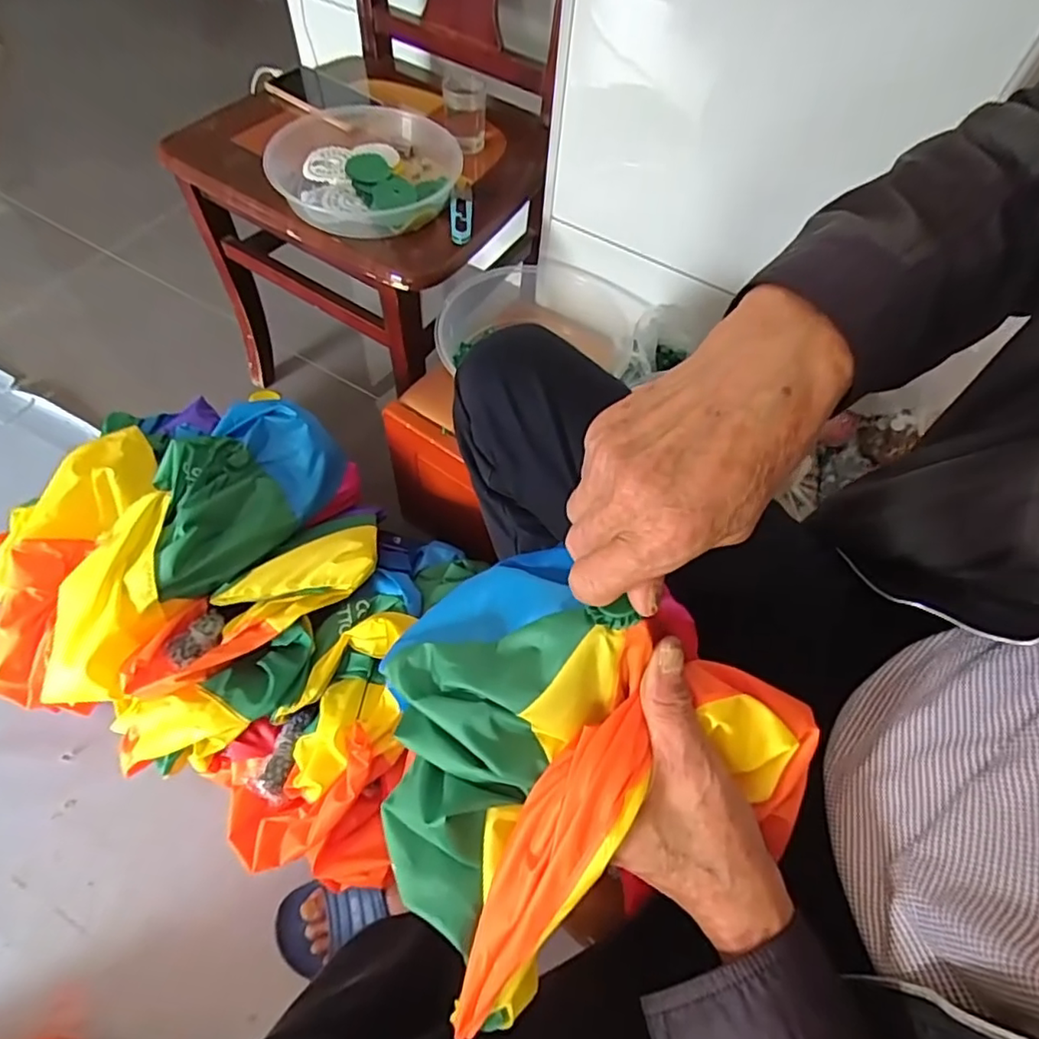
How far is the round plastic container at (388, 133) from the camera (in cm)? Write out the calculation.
Opposite edges: (263, 170), (461, 170)
Actual size: about 25.4 cm
Apparent size = 461 - 263 = 198 px
Focal length: about 610 px
Depth = focal length * actual size / apparent size = 610 * 25.4 / 198 = 78.3 cm
